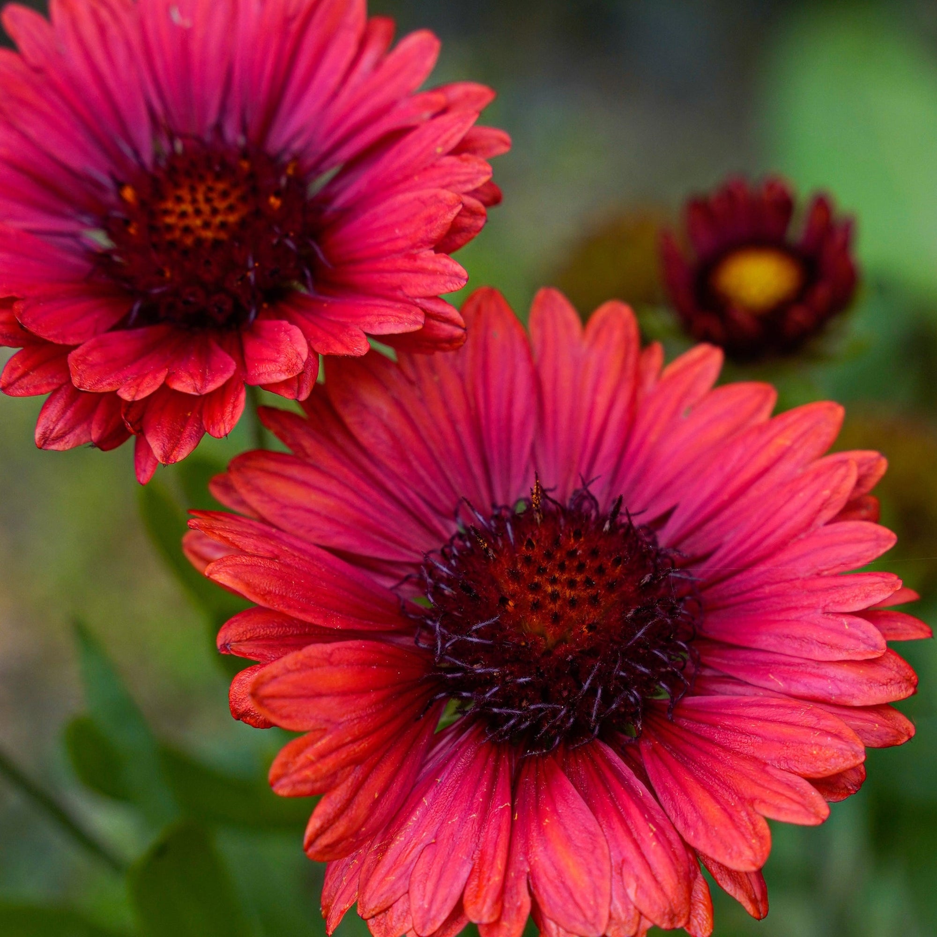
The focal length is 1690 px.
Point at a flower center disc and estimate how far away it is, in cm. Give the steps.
Position in the image: (555, 622)
Endpoints: (430, 607), (690, 637)
Size in pixels = √((690 - 430)² + (637 - 607)²) = 262 px
Physical size ≈ 2.6 cm
Depth = focal length × physical size / size in pixels = 1690 × 2.6 / 262 = 16.8 cm
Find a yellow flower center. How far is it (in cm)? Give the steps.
Position in the image: (757, 278)
Endpoints: (709, 282), (803, 275)
Size in pixels = √((803 - 709)² + (282 - 275)²) = 94 px
Physical size ≈ 1.2 cm
Depth = focal length × physical size / size in pixels = 1690 × 1.2 / 94 = 21.6 cm
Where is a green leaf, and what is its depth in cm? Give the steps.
Position in the image: (123, 730)
Endpoints: (77, 623), (165, 821)
Size in pixels = √((165 - 77)² + (821 - 623)²) = 217 px
Physical size ≈ 2.5 cm
Depth = focal length × physical size / size in pixels = 1690 × 2.5 / 217 = 19.5 cm
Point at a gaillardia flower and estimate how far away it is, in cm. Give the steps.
Position in the image: (758, 269)
Endpoints: (664, 274), (853, 263)
Size in pixels = √((853 - 664)² + (274 - 263)²) = 189 px
Physical size ≈ 2.5 cm
Depth = focal length × physical size / size in pixels = 1690 × 2.5 / 189 = 22.4 cm
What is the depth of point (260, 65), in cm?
18.8
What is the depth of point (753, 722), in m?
0.16
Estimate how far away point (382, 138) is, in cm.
18.1
